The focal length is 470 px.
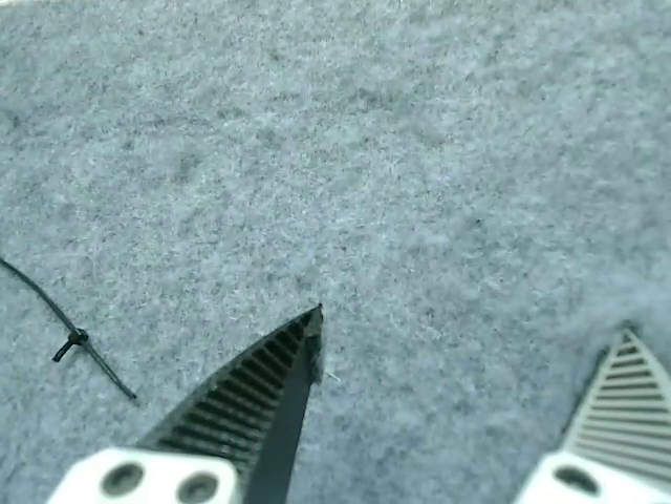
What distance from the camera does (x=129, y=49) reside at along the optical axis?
0.209 m

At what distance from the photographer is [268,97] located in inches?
7.06

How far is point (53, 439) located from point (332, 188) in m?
0.132

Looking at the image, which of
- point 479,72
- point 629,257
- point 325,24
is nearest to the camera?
point 629,257

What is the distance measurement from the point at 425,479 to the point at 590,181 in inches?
3.77

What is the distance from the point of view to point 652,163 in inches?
5.24

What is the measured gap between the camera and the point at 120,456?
7.8 centimetres

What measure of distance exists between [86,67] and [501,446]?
224 millimetres

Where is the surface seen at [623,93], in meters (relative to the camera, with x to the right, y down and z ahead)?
(0.085, -0.047, 0.141)

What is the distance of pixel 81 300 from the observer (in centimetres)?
18.0

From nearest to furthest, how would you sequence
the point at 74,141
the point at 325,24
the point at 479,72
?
the point at 479,72 < the point at 325,24 < the point at 74,141

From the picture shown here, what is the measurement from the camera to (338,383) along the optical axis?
14.3cm

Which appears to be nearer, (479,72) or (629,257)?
(629,257)

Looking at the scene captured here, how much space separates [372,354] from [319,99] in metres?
0.093

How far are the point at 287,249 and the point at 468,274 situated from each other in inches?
2.34

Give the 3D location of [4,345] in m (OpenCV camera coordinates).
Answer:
(-0.130, 0.037, 0.186)

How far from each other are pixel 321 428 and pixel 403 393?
0.088ft

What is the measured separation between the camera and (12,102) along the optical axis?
224mm

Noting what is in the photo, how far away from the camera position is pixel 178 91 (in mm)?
194

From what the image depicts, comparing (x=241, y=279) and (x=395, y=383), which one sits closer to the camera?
(x=395, y=383)

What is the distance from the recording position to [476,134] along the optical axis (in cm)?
15.1

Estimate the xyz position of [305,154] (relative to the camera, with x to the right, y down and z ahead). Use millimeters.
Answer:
(-11, -34, 168)
